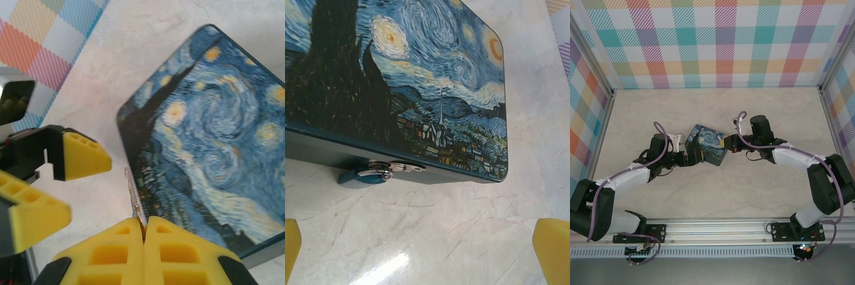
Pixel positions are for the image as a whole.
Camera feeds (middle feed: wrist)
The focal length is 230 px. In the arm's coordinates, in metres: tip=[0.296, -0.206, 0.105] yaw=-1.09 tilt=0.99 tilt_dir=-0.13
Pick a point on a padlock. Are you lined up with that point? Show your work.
Padlock: at (355, 177)
Where the gripper would land if lowered straight down: (331, 225)
Offset right in the picture ~ 0.003 m
Offset up in the picture ~ 0.029 m
Picture right, in the arm's axes = (cos(yaw), sin(yaw)) = (cos(-1.09), sin(-1.09)) = (0.462, -0.887)
Picture up, in the arm's axes = (-sin(yaw), cos(yaw)) = (0.887, 0.462)
Move = offset right * picture right + offset up * picture up = 0.003 * (0.462, -0.887) + 0.029 * (0.887, 0.462) = (0.027, 0.011) m
Target = tip + move = (0.296, -0.206) + (0.027, 0.011) = (0.323, -0.195) m
Length of the move = sqrt(0.027**2 + 0.011**2) = 0.029 m
Lined up (within 0.02 m)? 0.029 >= 0.02, so no
